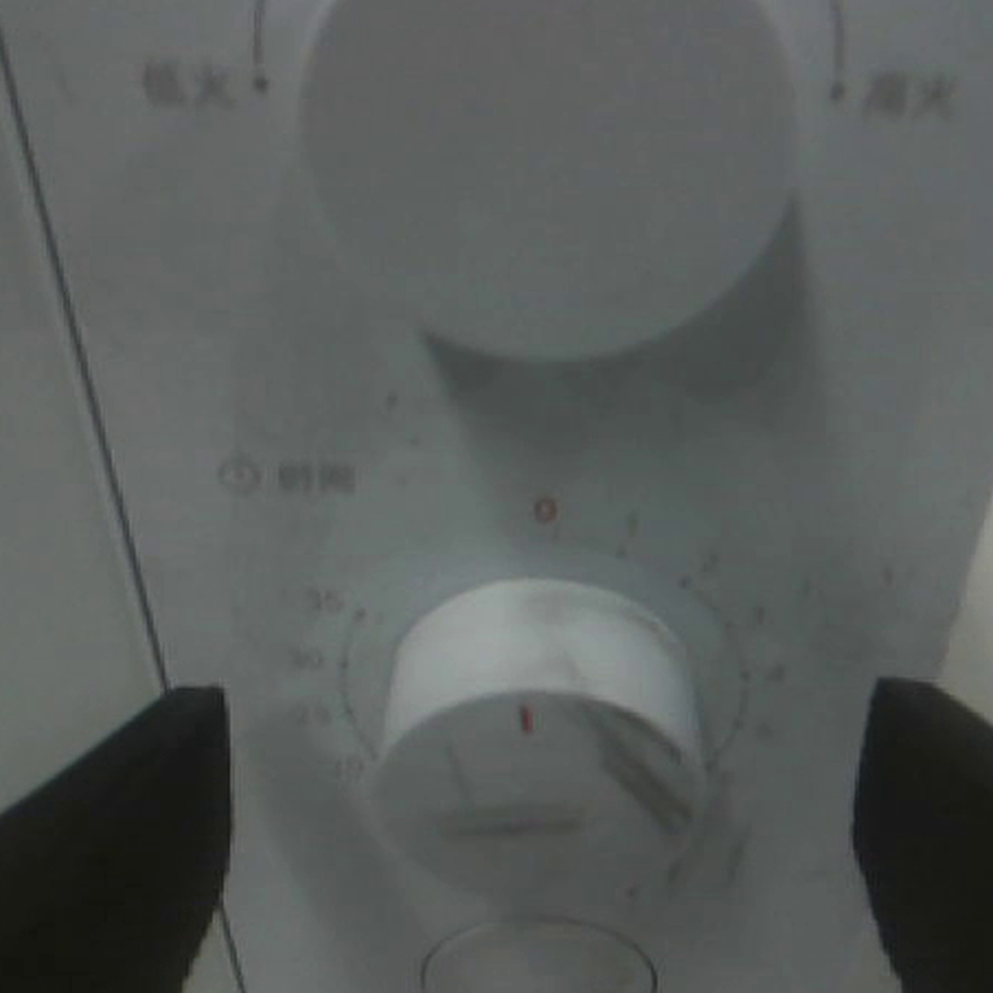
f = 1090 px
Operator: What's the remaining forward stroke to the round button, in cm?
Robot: 2.7
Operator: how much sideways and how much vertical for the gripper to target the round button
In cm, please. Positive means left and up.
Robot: (0.1, -6.0)
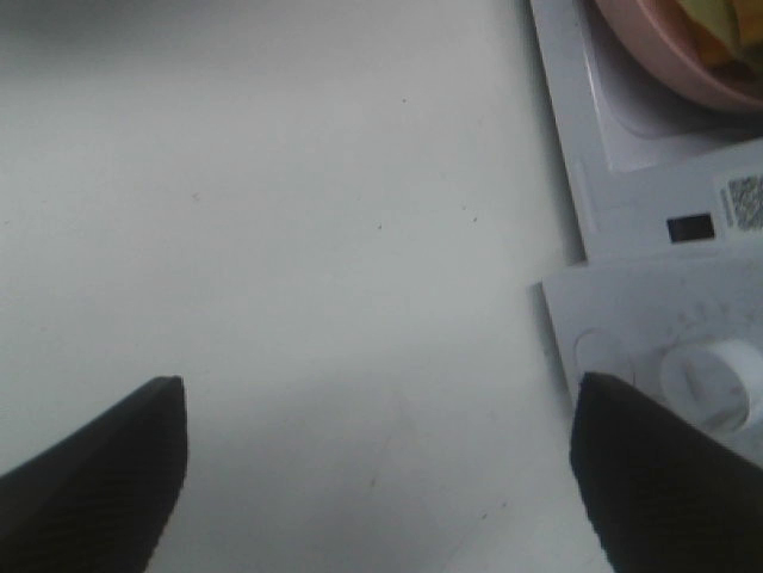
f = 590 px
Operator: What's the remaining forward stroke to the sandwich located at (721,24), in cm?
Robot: 23.5
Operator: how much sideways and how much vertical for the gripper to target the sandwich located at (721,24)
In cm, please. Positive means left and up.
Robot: (-18.4, 7.7)
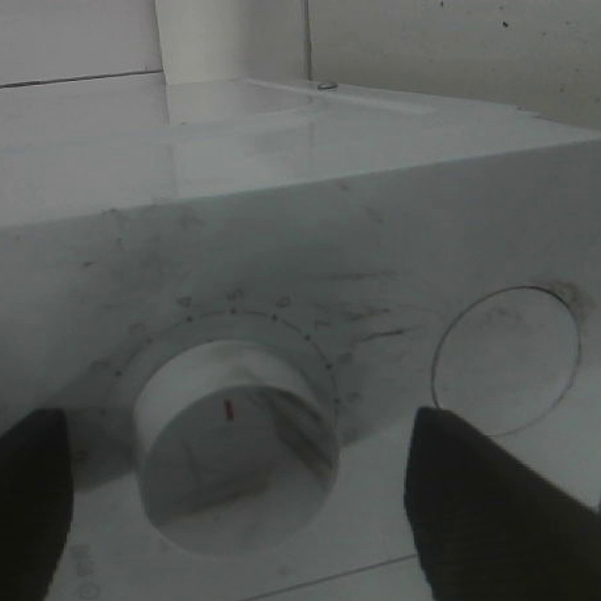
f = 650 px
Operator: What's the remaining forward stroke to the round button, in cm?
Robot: 2.3
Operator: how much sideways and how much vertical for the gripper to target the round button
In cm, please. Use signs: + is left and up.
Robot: (-5.8, 0.8)
